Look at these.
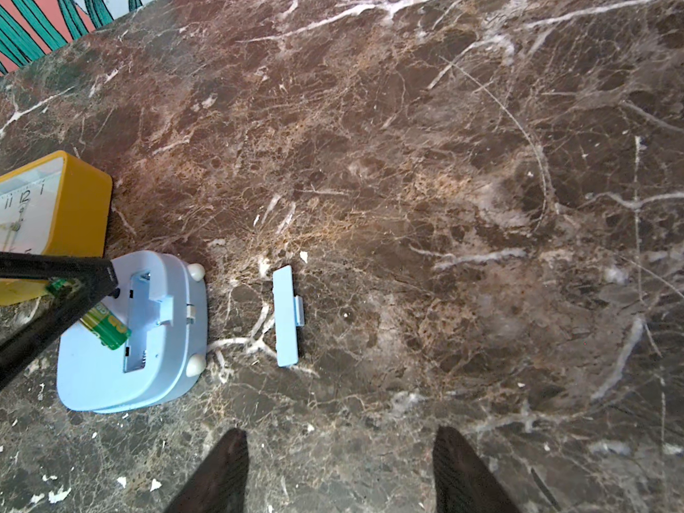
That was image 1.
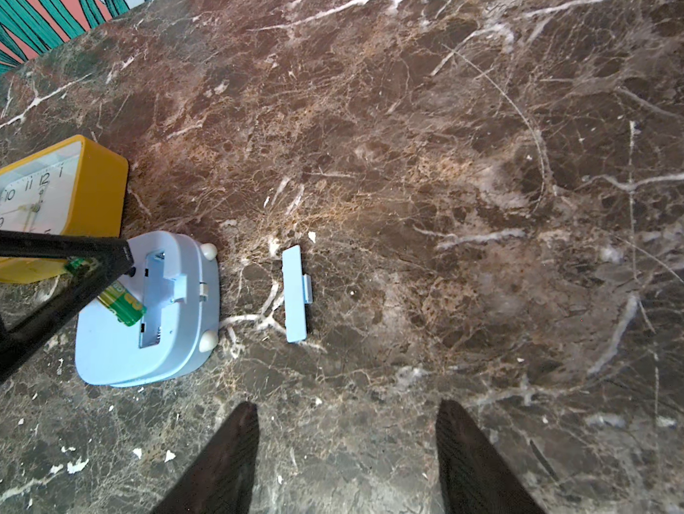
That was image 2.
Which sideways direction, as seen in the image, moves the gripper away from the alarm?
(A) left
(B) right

(B) right

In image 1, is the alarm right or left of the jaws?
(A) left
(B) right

(A) left

